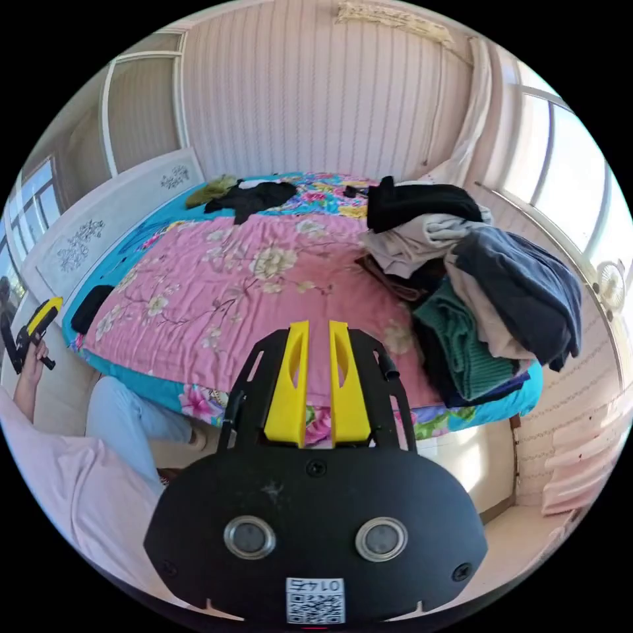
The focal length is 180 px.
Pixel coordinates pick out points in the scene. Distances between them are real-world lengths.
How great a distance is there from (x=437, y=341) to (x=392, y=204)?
0.307 m

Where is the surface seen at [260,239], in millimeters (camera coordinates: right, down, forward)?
(-220, -324, 663)

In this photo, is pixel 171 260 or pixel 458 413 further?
pixel 171 260

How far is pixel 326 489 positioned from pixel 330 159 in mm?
2091

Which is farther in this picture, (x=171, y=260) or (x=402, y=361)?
(x=171, y=260)

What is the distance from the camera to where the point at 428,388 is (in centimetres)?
35.0

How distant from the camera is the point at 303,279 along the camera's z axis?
0.527m

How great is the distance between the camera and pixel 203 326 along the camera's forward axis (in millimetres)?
427

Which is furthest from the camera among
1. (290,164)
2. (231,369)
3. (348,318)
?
(290,164)

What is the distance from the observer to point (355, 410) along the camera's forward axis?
2.62 inches

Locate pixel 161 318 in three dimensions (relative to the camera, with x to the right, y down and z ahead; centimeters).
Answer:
(-46.2, -1.2, 43.5)

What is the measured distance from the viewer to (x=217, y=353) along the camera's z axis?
386mm

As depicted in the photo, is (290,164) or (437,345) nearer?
(437,345)

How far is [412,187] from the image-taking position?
1.170 ft

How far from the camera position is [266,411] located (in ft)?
0.216

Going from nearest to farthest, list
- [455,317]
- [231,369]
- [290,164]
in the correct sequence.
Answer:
[455,317], [231,369], [290,164]

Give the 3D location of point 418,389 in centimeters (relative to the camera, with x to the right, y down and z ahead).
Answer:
(21.9, 14.3, 35.0)

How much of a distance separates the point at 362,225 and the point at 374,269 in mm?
342

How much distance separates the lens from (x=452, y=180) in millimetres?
1174

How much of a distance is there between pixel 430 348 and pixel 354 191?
1133 millimetres

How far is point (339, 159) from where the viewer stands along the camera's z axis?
136.6cm

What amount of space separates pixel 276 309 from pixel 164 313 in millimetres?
357

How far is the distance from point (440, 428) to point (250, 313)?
535mm
